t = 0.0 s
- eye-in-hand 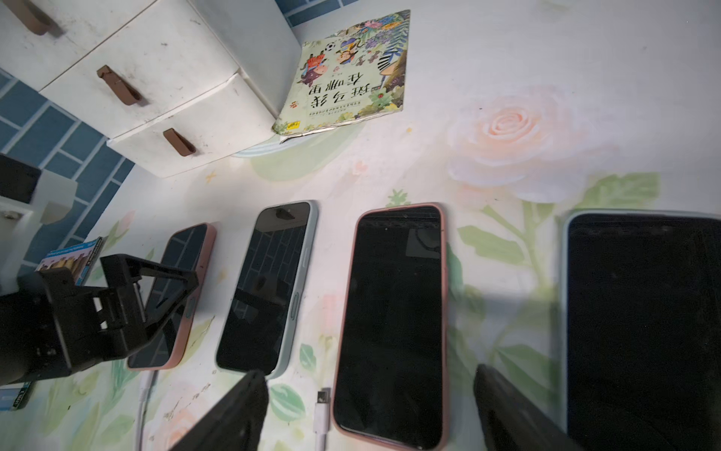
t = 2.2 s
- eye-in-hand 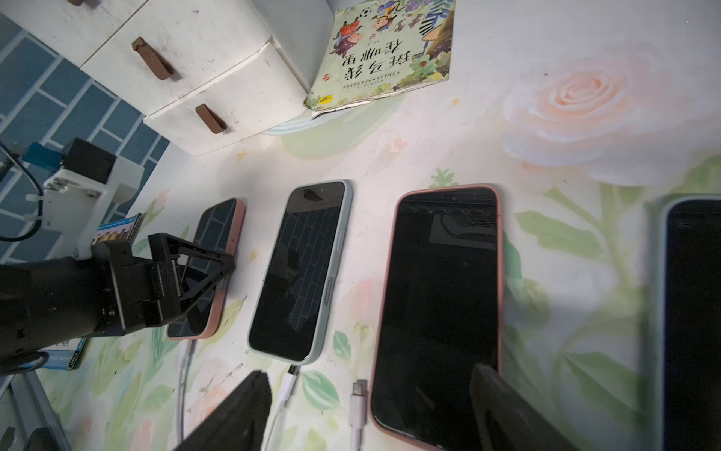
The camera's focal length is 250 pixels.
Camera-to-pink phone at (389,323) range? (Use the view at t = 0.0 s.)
6.9 inches
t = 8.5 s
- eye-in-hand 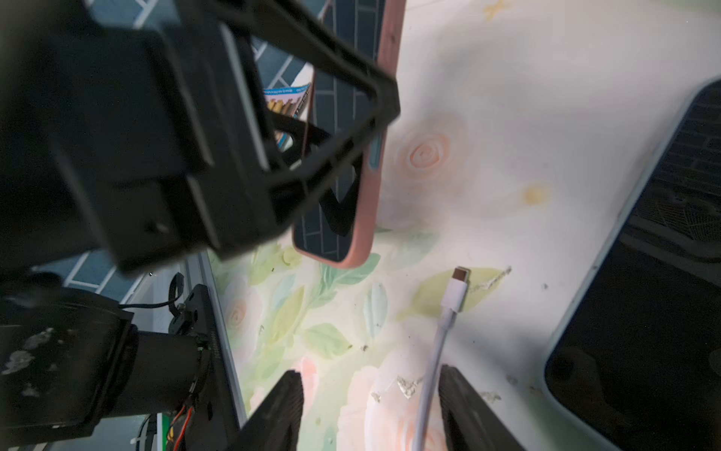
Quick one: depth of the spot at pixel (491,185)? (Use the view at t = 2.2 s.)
6.8 inches
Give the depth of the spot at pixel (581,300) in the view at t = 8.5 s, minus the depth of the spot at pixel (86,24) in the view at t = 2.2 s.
-6.1 inches
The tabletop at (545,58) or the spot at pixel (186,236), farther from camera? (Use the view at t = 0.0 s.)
the spot at pixel (186,236)
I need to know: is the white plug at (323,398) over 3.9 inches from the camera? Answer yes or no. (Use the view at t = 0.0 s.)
yes
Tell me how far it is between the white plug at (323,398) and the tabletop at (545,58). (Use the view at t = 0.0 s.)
12.7 inches
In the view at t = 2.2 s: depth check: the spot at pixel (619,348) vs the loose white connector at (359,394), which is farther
the loose white connector at (359,394)
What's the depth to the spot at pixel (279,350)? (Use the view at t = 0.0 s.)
7.9 inches
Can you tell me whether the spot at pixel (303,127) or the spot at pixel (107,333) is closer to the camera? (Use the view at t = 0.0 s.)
the spot at pixel (107,333)
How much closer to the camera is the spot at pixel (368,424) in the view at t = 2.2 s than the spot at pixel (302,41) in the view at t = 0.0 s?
11.0 inches
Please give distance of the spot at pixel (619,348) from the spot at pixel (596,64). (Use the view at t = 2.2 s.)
7.2 inches
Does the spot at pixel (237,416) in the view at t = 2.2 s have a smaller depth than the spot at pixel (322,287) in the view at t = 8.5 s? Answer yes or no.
yes
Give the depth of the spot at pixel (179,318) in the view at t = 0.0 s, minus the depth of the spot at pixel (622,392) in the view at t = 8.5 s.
6.4 inches
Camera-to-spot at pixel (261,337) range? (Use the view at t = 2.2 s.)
8.4 inches
